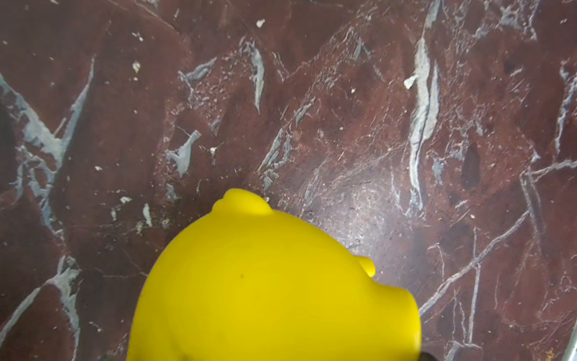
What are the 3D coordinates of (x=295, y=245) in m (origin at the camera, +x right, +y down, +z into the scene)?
(0.002, 0.021, 0.101)

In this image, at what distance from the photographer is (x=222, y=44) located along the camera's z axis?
0.575 feet

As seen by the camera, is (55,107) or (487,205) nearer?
(55,107)

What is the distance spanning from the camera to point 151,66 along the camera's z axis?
0.543ft

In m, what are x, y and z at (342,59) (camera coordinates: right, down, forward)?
(0.033, -0.070, 0.193)

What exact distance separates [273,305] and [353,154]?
12.6 centimetres

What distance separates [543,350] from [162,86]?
1.031 ft

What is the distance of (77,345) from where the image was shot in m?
0.154

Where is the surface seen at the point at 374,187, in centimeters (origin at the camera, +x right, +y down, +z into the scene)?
(5.5, 0.5, 19.7)

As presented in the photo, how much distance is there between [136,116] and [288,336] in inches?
5.48

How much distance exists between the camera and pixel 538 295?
228mm

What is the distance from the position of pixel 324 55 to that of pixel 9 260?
0.210m

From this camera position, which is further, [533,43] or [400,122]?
[533,43]

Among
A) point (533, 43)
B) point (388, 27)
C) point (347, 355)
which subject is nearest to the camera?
point (347, 355)

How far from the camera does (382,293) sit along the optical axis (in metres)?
0.099

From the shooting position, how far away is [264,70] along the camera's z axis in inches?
7.12

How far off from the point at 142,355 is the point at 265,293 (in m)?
0.044

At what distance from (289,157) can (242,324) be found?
114 millimetres

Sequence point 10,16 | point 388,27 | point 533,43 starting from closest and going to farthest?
point 10,16 < point 388,27 < point 533,43

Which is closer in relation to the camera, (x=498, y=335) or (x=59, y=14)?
(x=59, y=14)

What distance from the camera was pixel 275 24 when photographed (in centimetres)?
18.3

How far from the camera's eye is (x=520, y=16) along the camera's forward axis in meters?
0.224

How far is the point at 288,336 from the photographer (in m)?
0.085
